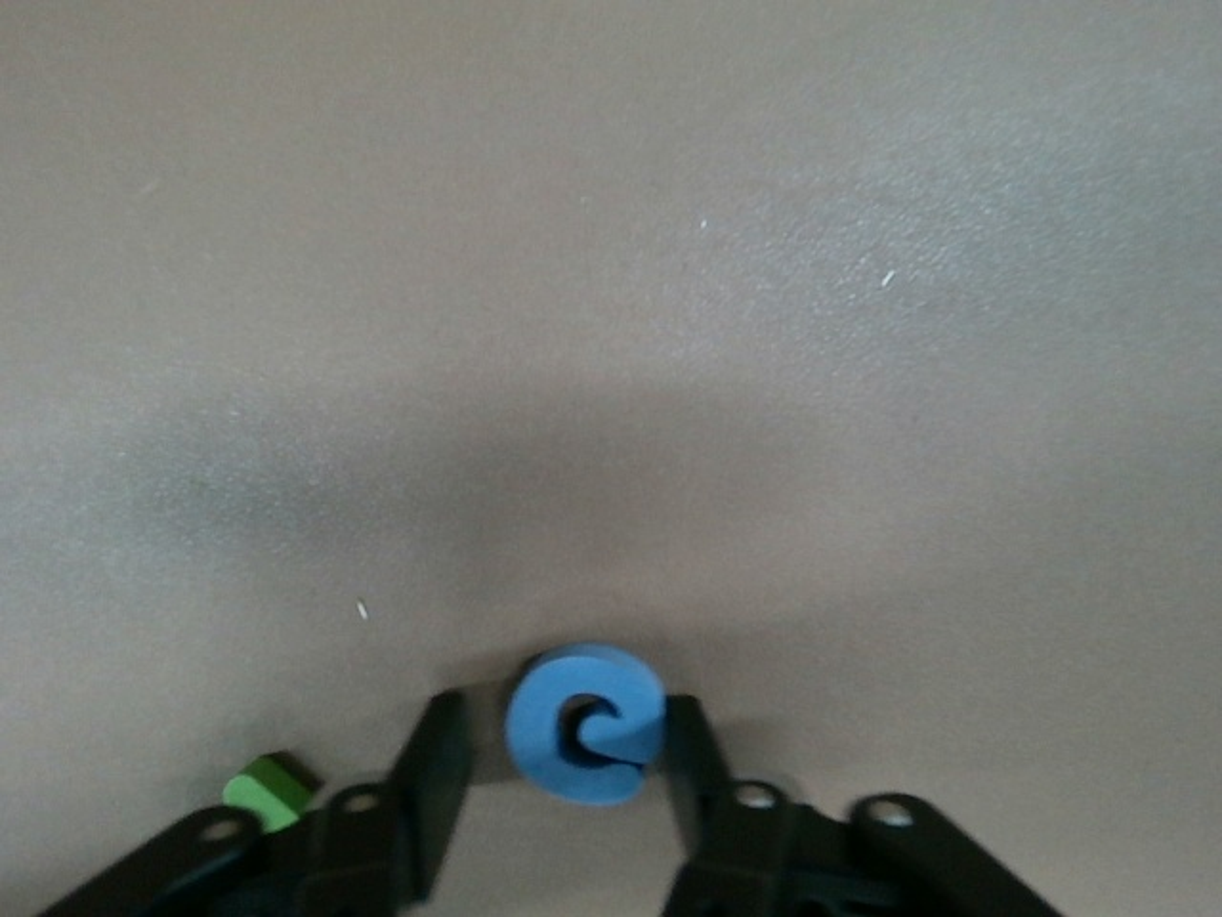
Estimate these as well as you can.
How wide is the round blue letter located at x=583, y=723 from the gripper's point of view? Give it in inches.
approximately 1.3 inches
